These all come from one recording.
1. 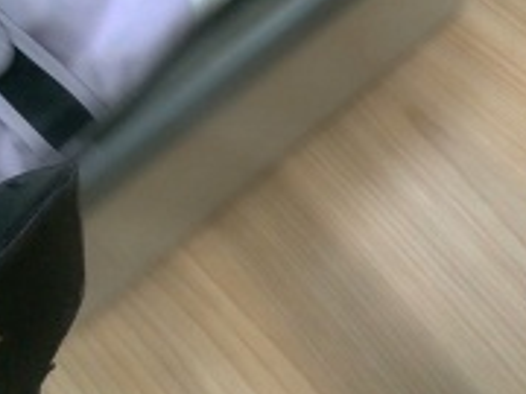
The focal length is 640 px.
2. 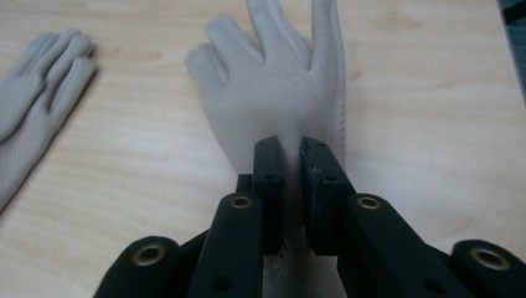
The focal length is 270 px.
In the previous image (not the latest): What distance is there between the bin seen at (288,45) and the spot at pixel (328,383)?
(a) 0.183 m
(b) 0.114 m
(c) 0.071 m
b

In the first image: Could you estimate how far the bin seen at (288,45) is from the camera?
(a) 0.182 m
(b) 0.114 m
a

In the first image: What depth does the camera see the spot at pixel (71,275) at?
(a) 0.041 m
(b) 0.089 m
b

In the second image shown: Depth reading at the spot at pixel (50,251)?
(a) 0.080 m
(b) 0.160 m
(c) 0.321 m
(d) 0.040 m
b

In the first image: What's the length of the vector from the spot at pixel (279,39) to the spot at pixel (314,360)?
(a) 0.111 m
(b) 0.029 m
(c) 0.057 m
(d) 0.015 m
a

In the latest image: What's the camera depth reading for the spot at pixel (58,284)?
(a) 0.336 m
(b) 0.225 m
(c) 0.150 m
c

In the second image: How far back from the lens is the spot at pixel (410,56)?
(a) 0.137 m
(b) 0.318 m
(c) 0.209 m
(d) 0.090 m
c

